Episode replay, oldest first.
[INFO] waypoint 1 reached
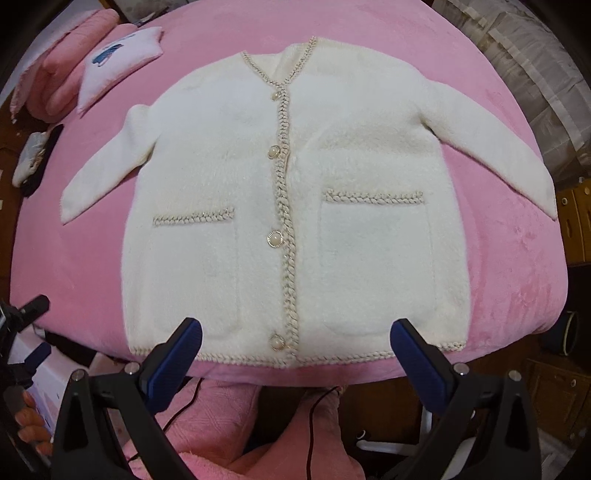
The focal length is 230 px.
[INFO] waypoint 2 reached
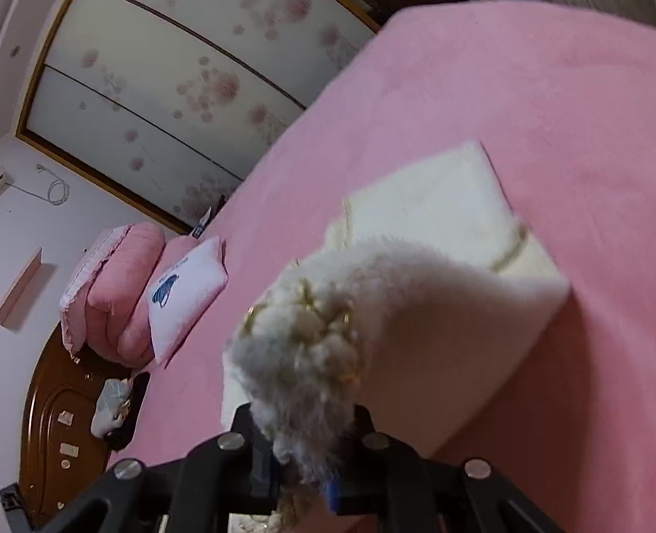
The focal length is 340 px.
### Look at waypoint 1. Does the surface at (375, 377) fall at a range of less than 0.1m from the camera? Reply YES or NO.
NO.

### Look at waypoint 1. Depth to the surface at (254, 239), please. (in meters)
That's 0.301m.

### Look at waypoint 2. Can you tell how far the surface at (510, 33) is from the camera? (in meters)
That's 0.439m.

